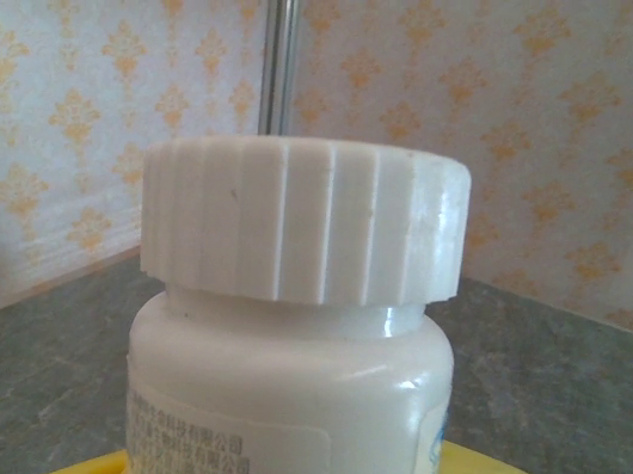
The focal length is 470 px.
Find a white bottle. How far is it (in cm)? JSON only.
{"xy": [292, 367], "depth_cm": 4.6}
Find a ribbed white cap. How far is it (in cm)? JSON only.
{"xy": [311, 221], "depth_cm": 4.4}
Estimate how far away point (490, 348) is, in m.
0.463
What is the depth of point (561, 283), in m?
0.614
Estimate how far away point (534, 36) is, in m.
0.537
